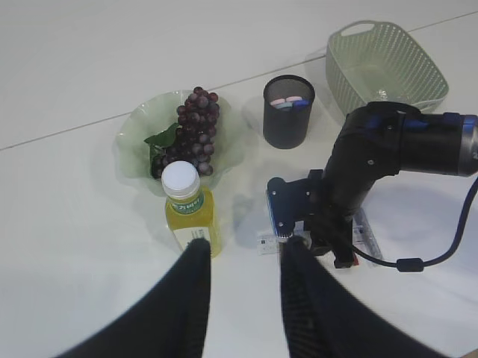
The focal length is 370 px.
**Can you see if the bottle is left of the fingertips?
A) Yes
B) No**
A

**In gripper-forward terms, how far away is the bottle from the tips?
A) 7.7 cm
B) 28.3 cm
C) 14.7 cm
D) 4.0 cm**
B

